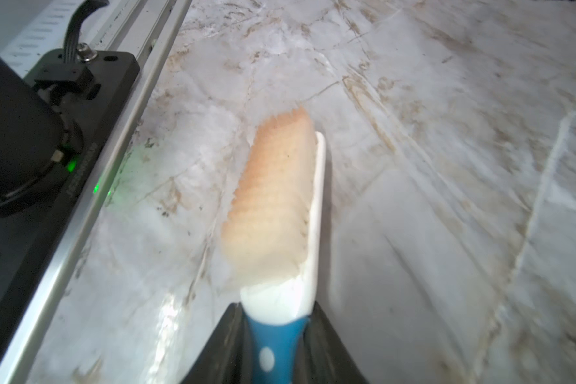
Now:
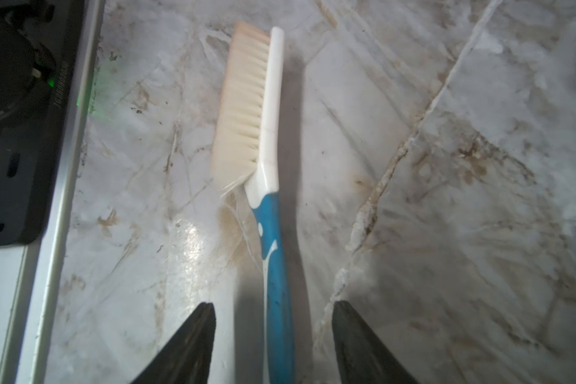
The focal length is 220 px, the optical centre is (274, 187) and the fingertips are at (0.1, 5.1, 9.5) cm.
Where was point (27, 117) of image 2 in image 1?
[30, 204]
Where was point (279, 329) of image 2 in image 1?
out of view
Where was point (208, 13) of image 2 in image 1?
[259, 116]
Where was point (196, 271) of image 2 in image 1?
out of view
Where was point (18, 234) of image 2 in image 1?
out of view
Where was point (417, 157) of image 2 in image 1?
[514, 338]
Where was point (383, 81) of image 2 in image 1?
[454, 223]
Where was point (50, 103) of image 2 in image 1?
[61, 191]
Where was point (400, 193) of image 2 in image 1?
out of view
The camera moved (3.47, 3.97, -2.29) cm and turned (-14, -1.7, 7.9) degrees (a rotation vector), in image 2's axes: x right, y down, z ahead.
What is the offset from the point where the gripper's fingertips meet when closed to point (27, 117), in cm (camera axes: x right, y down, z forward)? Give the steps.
In image 1: (30, 204)
Lens distortion: small, but non-square pixels can throw off triangulation
Depth ≈ 13.9 cm
Right of the camera ≈ -15.7 cm
Down from the camera ≈ -4.1 cm
From the fingertips = (right, down, depth) - fingertips = (-15.7, -4.1, 13.9) - (0.1, 5.1, 9.5) = (-15.8, -9.2, 4.4) cm
Would closing now pinch that exact spot? no
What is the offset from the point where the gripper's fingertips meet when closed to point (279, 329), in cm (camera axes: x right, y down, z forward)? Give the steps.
In image 1: out of view, so can't triangulate
Depth ≈ 10.2 cm
Right of the camera ≈ 0.3 cm
Down from the camera ≈ 6.2 cm
From the fingertips = (right, down, depth) - fingertips = (0.3, 6.2, 10.2) - (0.1, 5.1, 9.5) = (0.2, 1.1, 0.7) cm
Would closing now pinch that exact spot? maybe
